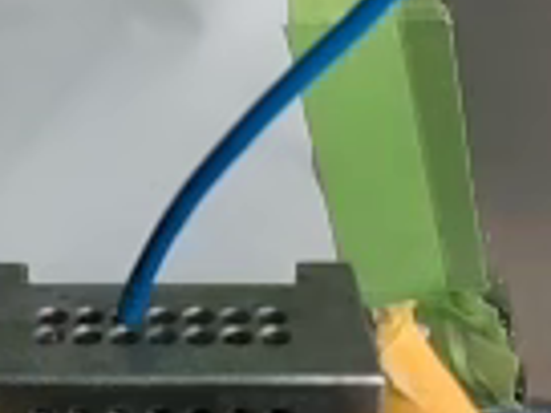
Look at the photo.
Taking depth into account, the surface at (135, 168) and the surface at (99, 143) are 14mm apart.
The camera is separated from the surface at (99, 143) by 380mm.
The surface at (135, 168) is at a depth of 382mm.
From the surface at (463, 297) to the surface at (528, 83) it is 82mm.
